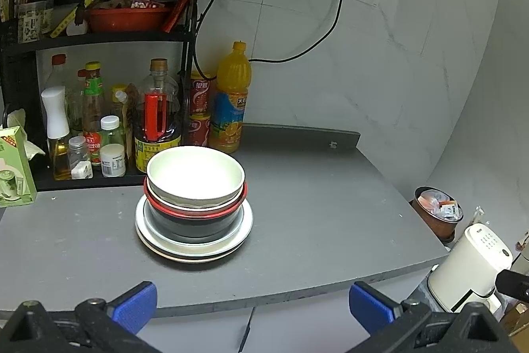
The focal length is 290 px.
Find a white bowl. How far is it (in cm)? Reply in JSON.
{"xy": [190, 177], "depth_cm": 43.9}
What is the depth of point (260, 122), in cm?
79.6
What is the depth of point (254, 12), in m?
0.580
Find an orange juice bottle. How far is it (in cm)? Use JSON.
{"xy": [233, 71], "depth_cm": 59.8}
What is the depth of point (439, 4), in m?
0.626
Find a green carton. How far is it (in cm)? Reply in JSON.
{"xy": [11, 164], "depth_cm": 40.4}
